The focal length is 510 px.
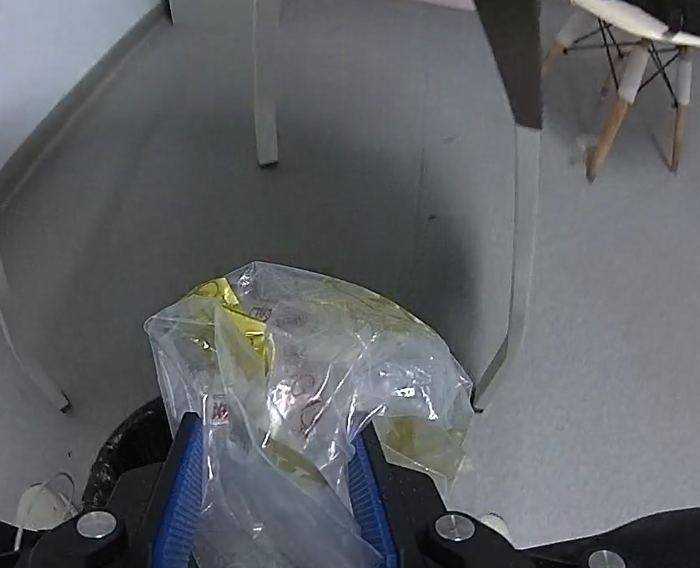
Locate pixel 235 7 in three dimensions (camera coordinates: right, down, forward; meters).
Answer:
(-0.347, -0.916, 1.486)

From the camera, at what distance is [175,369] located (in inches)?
4.96

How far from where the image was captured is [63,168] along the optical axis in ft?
3.476

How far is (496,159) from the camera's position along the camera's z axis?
1158 millimetres

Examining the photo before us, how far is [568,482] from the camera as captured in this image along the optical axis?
2.302ft

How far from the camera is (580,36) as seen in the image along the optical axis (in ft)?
3.662

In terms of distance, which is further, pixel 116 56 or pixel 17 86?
pixel 116 56

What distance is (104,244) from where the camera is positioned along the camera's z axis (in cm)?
92.2

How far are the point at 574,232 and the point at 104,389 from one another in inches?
37.91

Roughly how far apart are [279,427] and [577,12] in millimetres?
1345

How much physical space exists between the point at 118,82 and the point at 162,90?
16.8 cm

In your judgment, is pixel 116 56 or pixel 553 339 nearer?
pixel 553 339

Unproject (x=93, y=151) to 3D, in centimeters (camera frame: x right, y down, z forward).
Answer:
(-60.7, -32.8, 110.1)

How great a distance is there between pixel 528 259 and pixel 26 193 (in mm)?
1065

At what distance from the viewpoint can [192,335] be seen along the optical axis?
13.2 centimetres

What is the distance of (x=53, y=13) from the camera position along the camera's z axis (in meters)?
1.001

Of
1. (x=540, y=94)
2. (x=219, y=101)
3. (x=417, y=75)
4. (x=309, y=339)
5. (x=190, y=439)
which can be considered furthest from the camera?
(x=417, y=75)

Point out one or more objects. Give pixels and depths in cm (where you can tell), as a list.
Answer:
- bin (123, 449): 45.6 cm
- white chair (626, 13): 85.3 cm
- clear plastic bag (310, 394)
